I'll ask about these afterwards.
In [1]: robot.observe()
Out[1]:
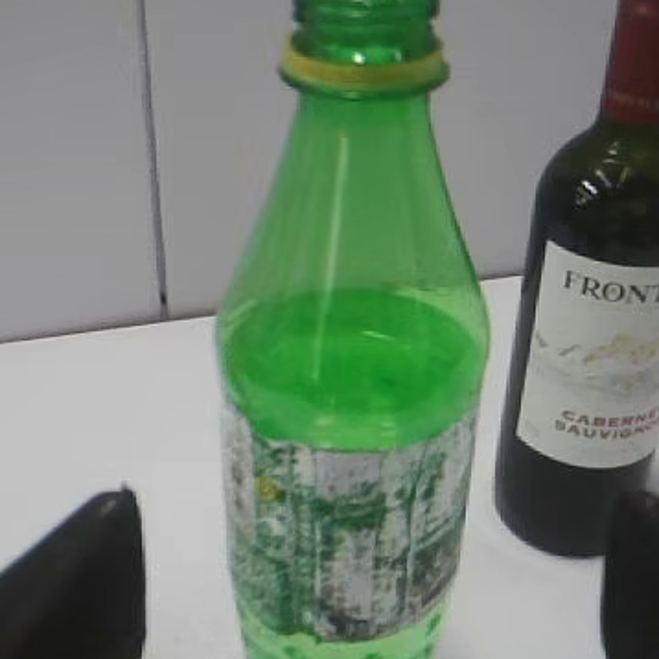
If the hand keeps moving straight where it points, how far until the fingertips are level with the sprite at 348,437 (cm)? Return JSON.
{"value_cm": 6.5}

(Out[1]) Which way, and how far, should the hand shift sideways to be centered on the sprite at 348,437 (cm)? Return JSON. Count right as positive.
{"right_cm": -0.4}

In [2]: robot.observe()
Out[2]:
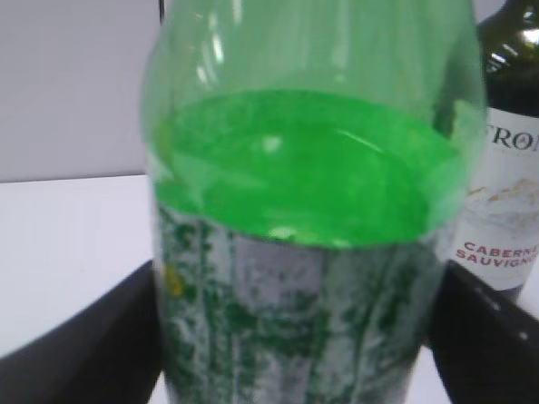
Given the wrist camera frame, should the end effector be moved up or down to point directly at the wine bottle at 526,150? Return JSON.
{"value": "up"}

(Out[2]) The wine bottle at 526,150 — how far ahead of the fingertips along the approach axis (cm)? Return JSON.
{"value_cm": 6.8}

